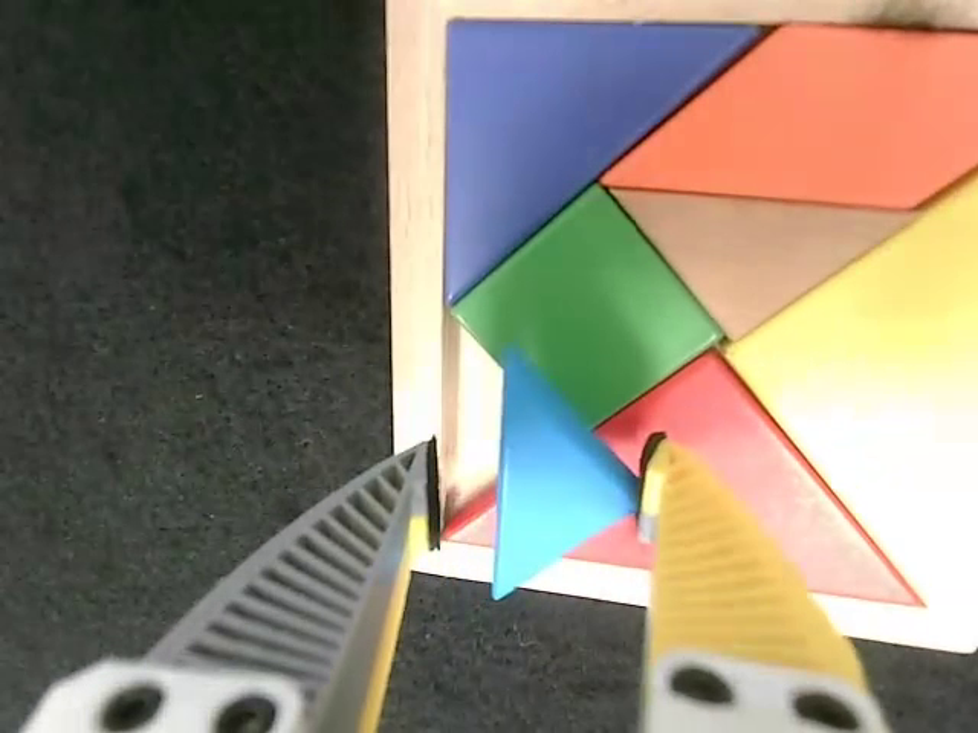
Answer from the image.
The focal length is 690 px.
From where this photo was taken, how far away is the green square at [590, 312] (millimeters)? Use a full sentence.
The distance from the camera to the green square at [590, 312] is 130 mm.
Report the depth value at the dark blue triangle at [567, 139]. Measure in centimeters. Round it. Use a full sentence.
Looking through the camera, the dark blue triangle at [567, 139] is about 12 cm away.
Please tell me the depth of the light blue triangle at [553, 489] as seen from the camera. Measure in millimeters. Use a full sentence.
In this image, the depth of the light blue triangle at [553, 489] is roughly 123 mm.
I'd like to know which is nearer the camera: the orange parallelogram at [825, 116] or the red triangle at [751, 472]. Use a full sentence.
Weighing the orange parallelogram at [825, 116] against the red triangle at [751, 472] for camera distance, the nearer is the orange parallelogram.
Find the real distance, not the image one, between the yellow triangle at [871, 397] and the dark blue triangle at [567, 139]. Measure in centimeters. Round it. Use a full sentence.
Going straight from the yellow triangle at [871, 397] to the dark blue triangle at [567, 139] covers 7 cm.
